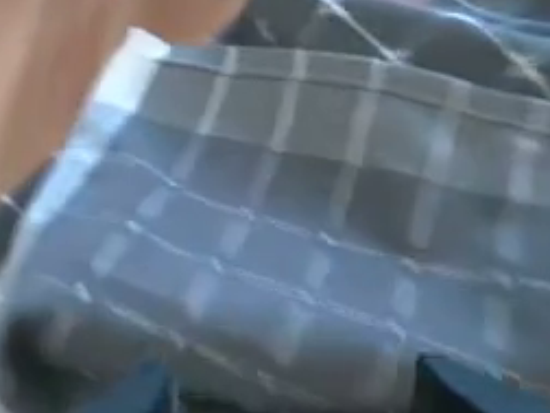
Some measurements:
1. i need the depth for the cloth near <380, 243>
About 27.5 centimeters.
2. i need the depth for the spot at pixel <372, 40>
About 31.4 centimeters.
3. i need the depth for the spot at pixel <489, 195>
About 28.0 centimeters.
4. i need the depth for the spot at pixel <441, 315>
About 25.9 centimeters.
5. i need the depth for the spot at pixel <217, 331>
About 23.8 centimeters.
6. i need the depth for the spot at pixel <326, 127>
About 29.2 centimeters.
